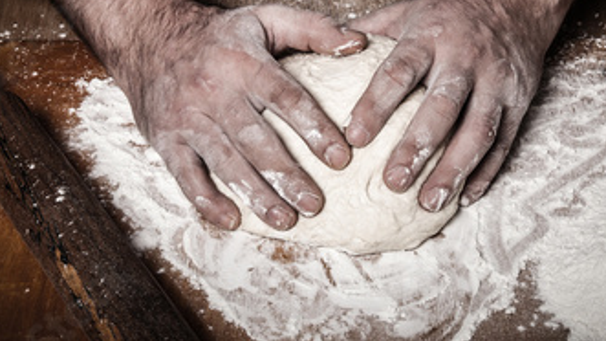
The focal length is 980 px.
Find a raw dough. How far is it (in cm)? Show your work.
Location: (363, 176)
Endpoints: (332, 57), (368, 252)
Size in pixels = √((368 − 332)² + (252 − 57)²) = 198 px
Real size ≈ 12.5 cm
Distance from the camera = focal length × real size ÷ size in pixels = 980 × 12.5 ÷ 198 = 61.9 cm
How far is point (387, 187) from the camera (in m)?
0.61
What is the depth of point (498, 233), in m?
0.64
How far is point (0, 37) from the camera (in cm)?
78.8
